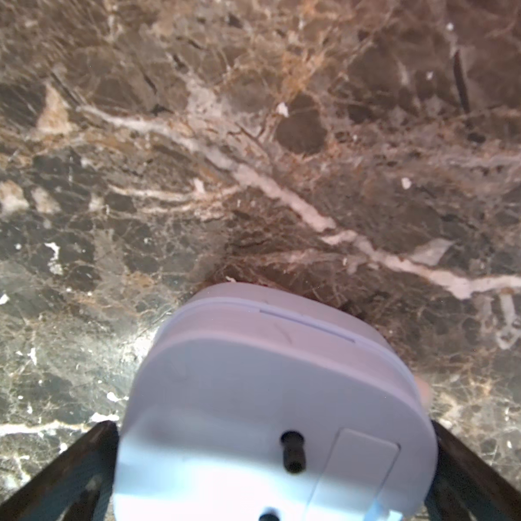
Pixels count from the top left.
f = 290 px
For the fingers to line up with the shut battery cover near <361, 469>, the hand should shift 26 mm right.
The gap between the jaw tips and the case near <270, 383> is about 30 mm.
